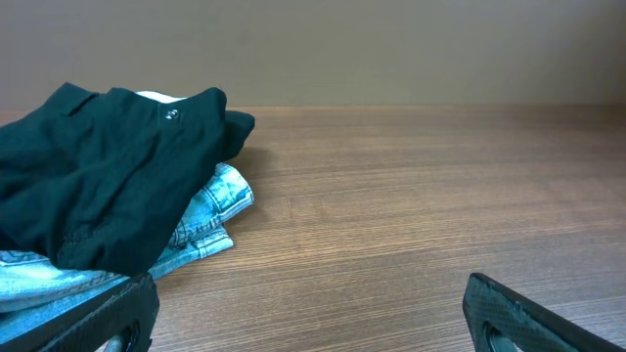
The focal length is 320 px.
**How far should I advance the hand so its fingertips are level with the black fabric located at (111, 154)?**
20.7 centimeters

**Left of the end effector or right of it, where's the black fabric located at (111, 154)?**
left

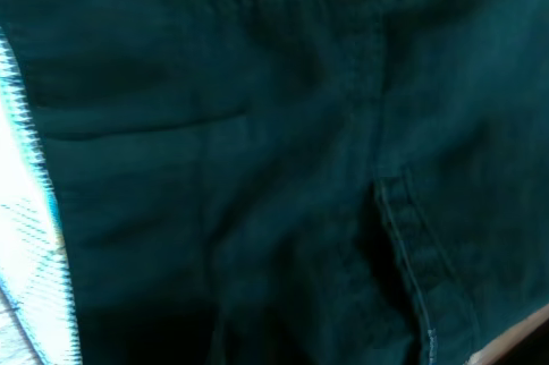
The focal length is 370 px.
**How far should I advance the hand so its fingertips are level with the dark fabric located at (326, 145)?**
5.7 centimeters

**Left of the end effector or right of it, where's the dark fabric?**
right

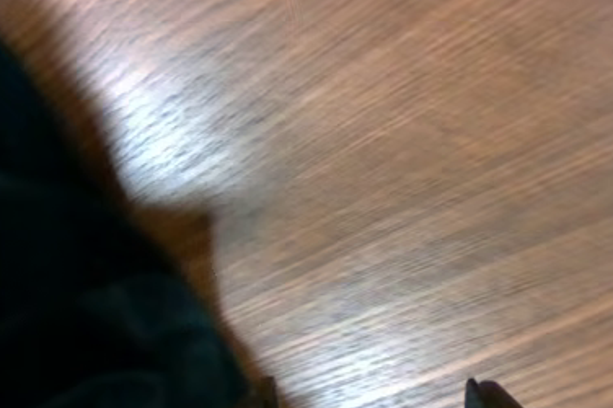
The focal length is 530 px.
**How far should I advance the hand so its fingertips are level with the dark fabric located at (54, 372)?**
6.4 centimeters

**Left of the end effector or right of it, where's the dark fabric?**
left

